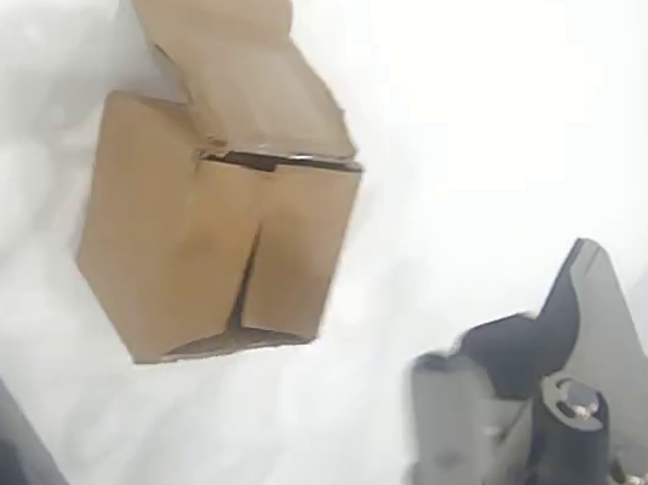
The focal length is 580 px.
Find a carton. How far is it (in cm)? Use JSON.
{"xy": [213, 231], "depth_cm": 20.7}
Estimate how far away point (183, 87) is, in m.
0.207
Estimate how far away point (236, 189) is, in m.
0.205
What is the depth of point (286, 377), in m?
0.377
